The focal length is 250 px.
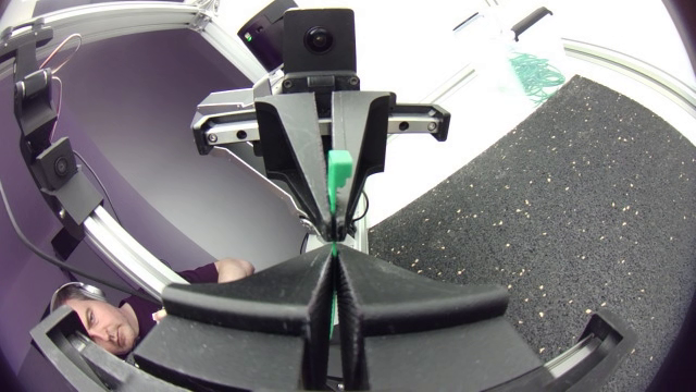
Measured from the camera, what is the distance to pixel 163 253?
1.15 m

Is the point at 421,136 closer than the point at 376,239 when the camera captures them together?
No

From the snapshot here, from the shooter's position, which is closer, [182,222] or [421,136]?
[421,136]

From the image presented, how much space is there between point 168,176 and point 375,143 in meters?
1.62

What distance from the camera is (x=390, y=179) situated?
2.044 ft

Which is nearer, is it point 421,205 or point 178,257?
point 421,205

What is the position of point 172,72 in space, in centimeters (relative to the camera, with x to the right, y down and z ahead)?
(-156.4, -105.2, 178.0)

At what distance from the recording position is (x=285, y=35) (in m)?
0.13

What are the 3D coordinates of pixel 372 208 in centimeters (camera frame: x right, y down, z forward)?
(8.4, 6.0, 59.4)

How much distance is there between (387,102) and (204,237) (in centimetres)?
150.6

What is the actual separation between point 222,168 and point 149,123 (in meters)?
0.69

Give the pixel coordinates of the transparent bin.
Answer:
(526, 60)

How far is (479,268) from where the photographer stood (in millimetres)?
275

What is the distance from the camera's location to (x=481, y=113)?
1.648ft

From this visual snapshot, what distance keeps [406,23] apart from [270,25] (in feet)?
2.07

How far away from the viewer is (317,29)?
13.1 cm

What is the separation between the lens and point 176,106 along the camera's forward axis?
1.66 metres

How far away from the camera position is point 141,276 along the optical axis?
17.3 centimetres
